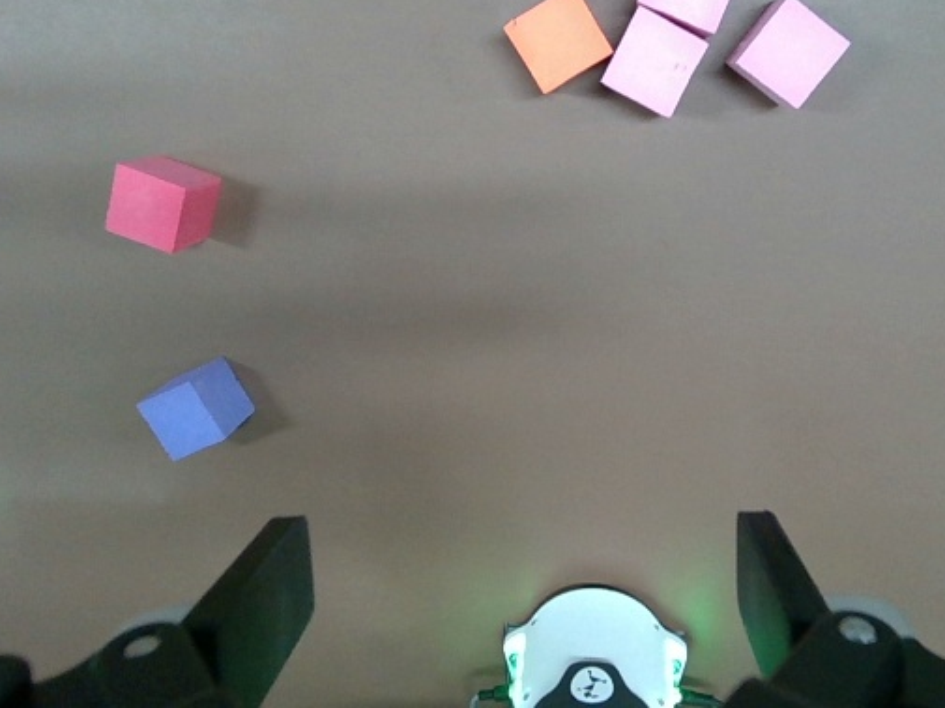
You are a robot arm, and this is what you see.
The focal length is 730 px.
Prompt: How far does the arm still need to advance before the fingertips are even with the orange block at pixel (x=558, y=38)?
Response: 15.9 inches

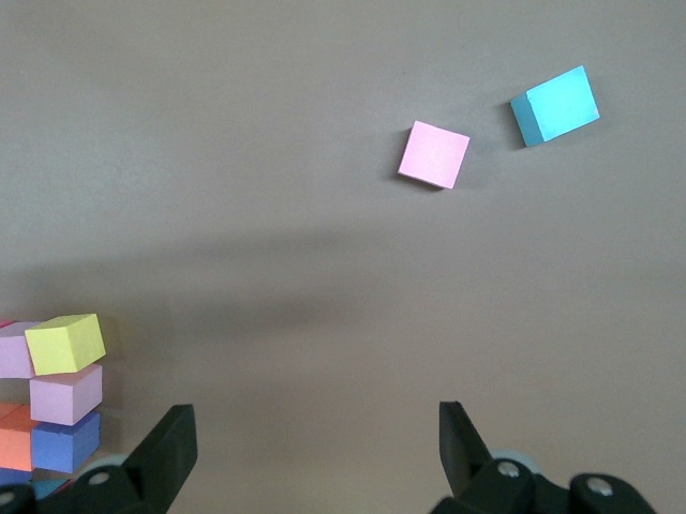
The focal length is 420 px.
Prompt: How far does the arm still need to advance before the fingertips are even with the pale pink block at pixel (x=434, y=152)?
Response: 12.1 inches

